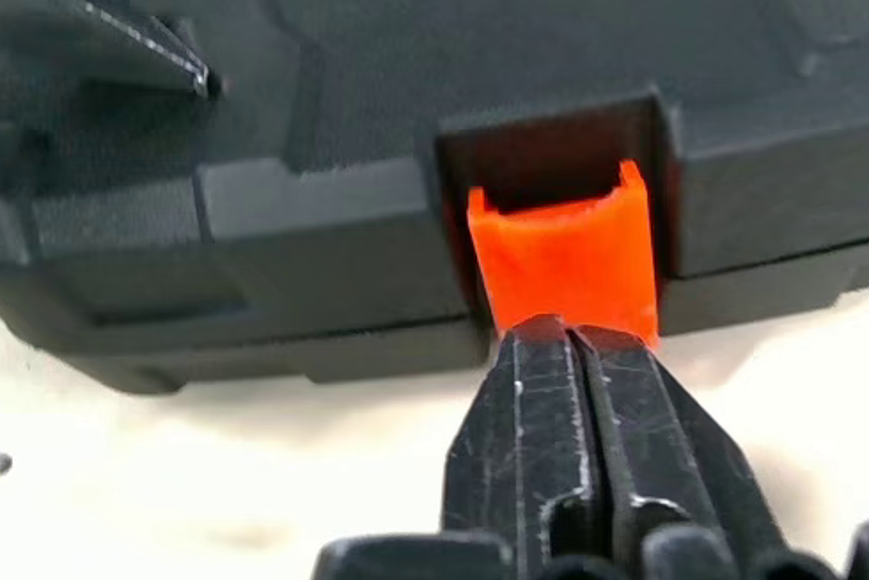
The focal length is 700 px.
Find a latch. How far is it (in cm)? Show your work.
Location: (563, 258)
Edges: (481, 271), (652, 253)
Span in pixels = sqrt((652 - 481)**2 + (271 - 253)**2) = 172 px
Real span ~ 2.8 cm
Depth = focal length * real span / span in pixels = 700 * 2.8 / 172 = 11.4 cm
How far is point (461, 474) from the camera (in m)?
0.067
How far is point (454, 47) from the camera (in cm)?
12.3
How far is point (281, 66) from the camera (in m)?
0.127
